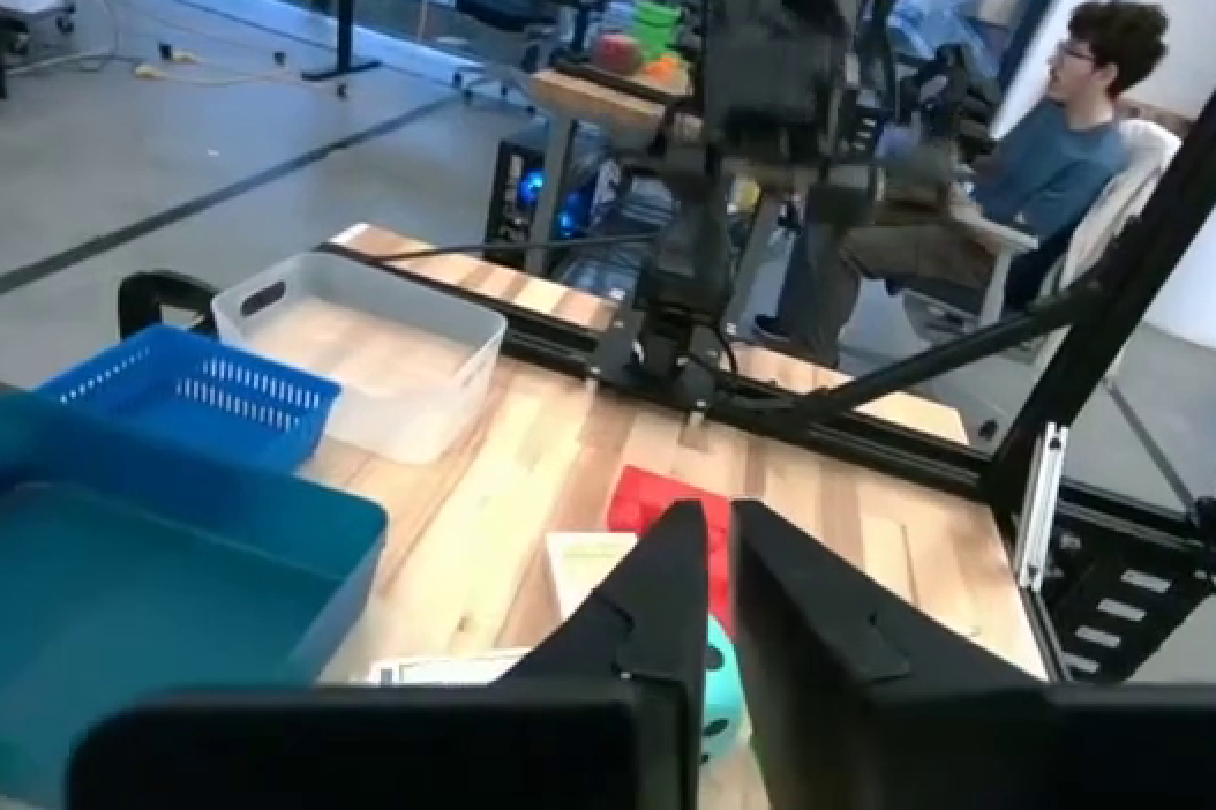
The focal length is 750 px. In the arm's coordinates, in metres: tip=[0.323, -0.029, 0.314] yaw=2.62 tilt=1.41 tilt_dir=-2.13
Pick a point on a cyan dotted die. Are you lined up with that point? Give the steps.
Cyan dotted die: pixel (723, 716)
Where the gripper would land if lowered straight down: below the image
Offset right in the image ≈ 0.087 m
Offset up in the image ≈ 0.173 m
Image right, in the arm's axes = (cos(yaw), sin(yaw)) = (cos(2.62), sin(2.62)) = (-0.867, 0.498)
Image up, in the arm's axes = (-sin(yaw), cos(yaw)) = (-0.498, -0.867)
Move = offset right × image right + offset up × image up = 0.087 × (-0.867, 0.498) + 0.173 × (-0.498, -0.867) = (-0.162, -0.107) m
New position = tip + move = (0.323, -0.029) + (-0.162, -0.107) = (0.161, -0.136) m
Length of the move = √((-0.162)² + (-0.107)²) = 0.194 m
Lined up (within 0.02 m)? 0.194 ≥ 0.02, so no
